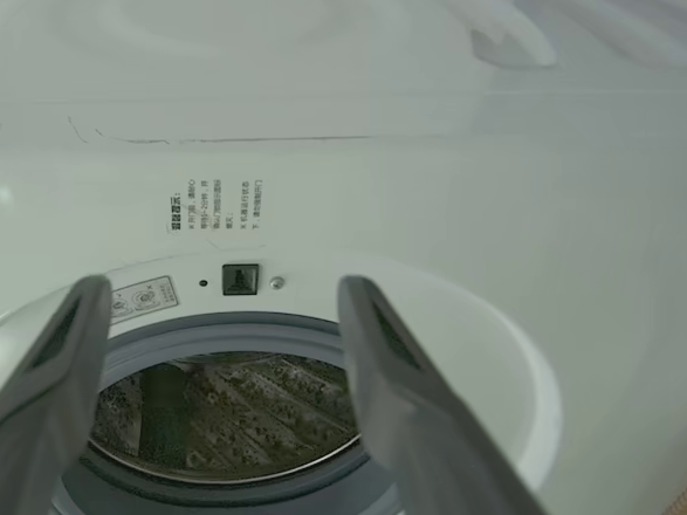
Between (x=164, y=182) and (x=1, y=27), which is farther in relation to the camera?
(x=1, y=27)

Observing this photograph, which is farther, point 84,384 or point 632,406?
point 632,406

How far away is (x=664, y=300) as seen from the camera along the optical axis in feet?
1.328

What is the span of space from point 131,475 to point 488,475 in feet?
1.911

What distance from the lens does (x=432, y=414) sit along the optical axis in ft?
0.269

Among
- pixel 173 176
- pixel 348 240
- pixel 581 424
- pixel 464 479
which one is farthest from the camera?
pixel 581 424

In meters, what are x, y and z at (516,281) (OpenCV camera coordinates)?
(0.098, 0.014, 0.365)

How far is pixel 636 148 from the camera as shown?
328 mm

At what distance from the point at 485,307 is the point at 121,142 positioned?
24.3cm

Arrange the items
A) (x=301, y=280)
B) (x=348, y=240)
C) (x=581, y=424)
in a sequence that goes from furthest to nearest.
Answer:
(x=581, y=424) > (x=301, y=280) > (x=348, y=240)

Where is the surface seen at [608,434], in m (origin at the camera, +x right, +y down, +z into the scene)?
(0.199, 0.136, 0.490)

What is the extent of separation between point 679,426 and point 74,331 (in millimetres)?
526

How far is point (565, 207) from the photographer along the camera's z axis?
1.118 feet

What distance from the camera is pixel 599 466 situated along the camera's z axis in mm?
518

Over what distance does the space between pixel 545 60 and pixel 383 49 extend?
0.105m

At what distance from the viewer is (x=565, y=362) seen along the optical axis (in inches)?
16.61

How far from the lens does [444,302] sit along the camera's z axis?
0.391 meters

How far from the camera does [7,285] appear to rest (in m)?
0.288

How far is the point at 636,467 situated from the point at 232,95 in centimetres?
45.4

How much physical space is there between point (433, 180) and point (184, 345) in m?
0.185

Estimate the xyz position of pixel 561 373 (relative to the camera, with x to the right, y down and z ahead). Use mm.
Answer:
(143, 79, 427)

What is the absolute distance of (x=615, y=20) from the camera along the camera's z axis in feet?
1.706

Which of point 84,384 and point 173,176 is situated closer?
point 84,384
